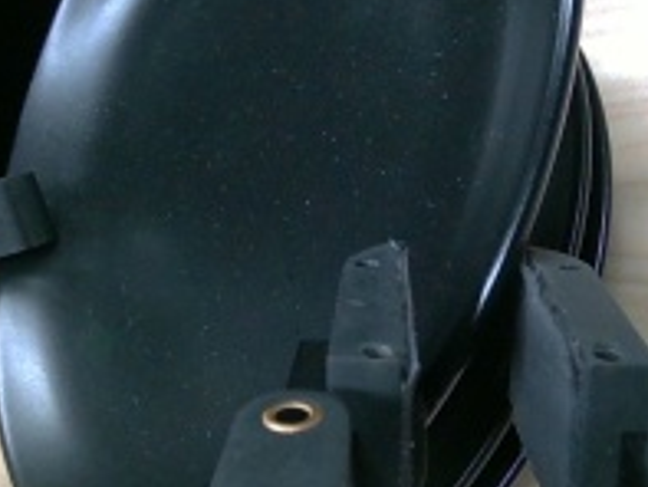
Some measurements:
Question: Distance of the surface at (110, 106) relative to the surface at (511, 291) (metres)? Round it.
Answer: Around 0.19 m, point to point.

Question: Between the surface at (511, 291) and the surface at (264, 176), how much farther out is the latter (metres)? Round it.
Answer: 0.10 m farther.

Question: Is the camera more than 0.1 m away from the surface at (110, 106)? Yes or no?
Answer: yes

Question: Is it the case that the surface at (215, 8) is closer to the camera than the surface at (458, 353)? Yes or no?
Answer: no

